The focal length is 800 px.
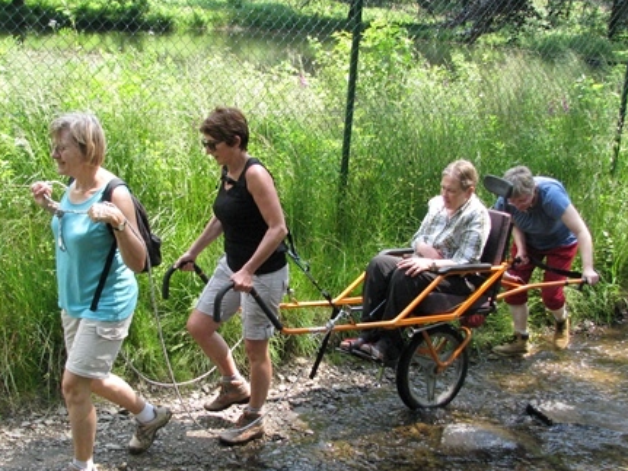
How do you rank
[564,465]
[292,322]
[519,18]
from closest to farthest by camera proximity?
[564,465] < [292,322] < [519,18]

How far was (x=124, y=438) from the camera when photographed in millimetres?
4737

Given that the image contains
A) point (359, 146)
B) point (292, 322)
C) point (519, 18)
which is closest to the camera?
point (292, 322)

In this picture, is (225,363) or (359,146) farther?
(359,146)

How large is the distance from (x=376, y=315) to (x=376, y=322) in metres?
0.17

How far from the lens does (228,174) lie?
4.36 meters

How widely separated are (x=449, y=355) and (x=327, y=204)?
65.3 inches

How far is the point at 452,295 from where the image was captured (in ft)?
16.6

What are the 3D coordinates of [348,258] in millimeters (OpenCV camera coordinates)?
(280, 189, 6452)

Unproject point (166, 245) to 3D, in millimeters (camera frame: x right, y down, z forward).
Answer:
(-1050, 73, 5683)

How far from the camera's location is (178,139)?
6.22m

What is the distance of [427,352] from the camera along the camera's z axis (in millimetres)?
5285

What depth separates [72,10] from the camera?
19.6 feet

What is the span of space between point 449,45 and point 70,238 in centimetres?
516

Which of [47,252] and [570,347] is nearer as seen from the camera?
[47,252]

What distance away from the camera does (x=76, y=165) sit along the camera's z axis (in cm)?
371

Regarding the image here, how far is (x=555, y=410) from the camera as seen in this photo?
5575 mm

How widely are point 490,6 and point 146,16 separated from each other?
11.4ft

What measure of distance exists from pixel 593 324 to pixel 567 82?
2.69 meters

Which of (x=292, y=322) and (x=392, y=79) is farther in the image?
(x=392, y=79)

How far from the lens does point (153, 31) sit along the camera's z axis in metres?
6.44

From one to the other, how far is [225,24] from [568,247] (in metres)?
3.27

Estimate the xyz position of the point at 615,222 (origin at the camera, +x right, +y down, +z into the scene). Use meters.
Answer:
(2.92, -0.12, 7.88)
